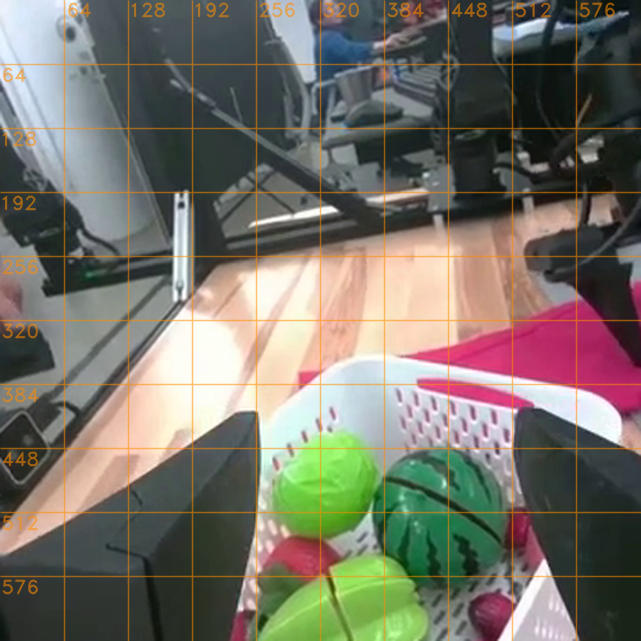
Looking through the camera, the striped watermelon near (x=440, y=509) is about 25.4 cm away.
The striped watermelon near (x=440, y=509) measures 6.0 cm across.
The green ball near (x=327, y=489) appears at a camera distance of 26.4 cm.
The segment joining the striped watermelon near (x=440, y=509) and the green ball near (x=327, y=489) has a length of 5.0 cm.
